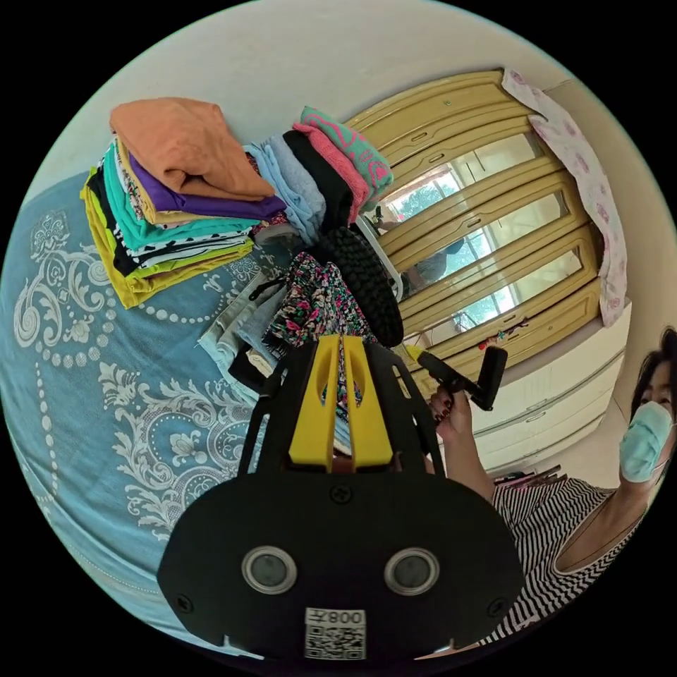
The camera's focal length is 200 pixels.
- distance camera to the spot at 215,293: 32.7 centimeters.
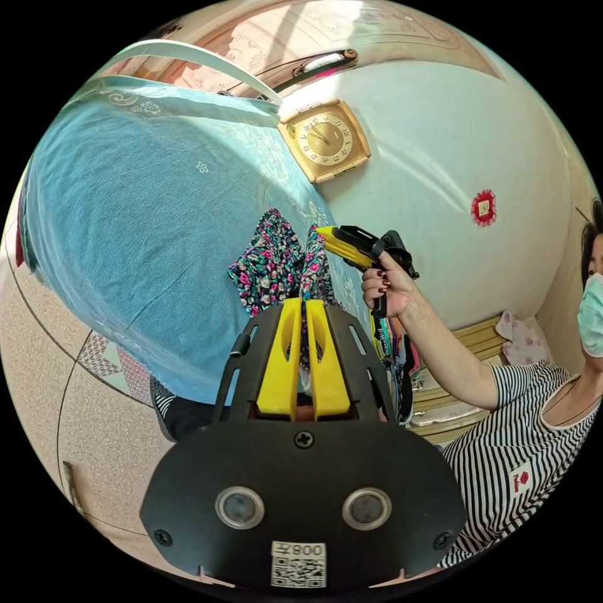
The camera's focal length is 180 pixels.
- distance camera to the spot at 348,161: 68.9 centimeters.
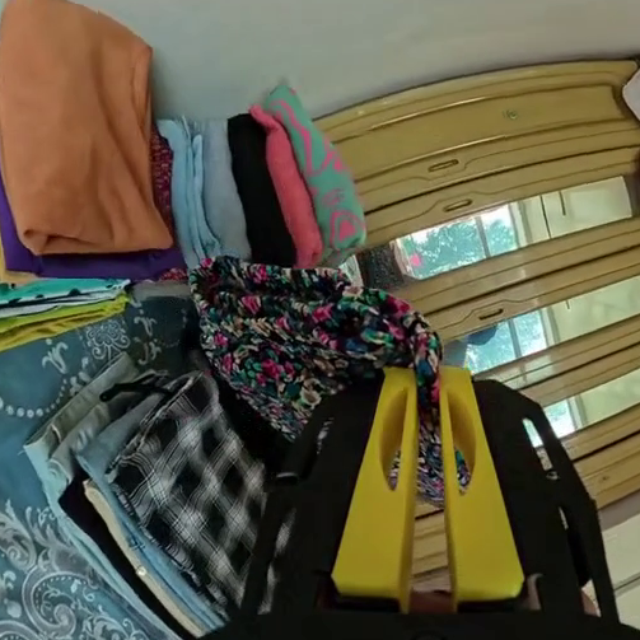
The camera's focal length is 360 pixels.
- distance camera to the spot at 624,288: 95.8 centimeters.
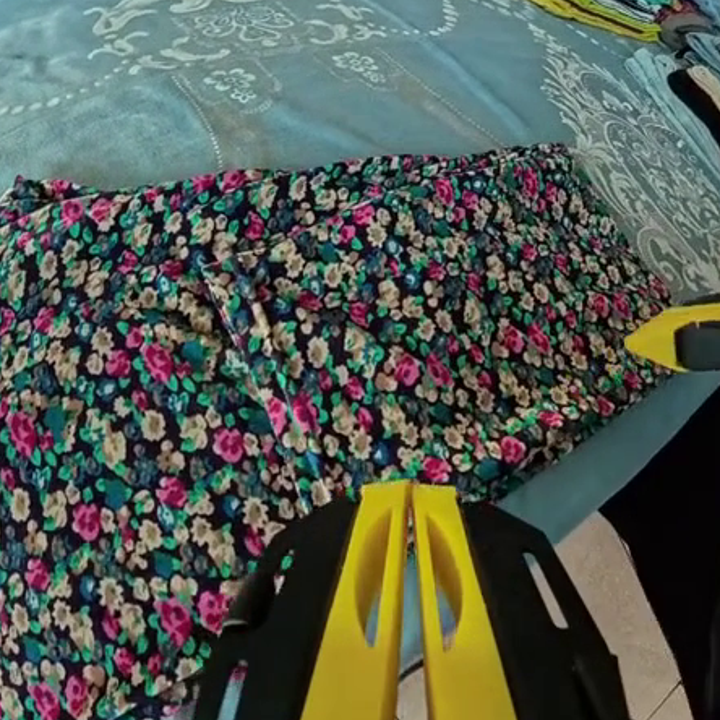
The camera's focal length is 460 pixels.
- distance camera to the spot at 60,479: 19.1 centimeters.
